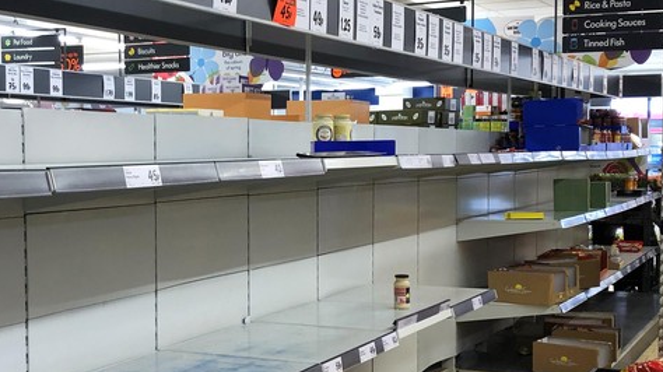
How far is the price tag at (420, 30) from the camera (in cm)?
595.3
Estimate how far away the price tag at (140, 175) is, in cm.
260.6
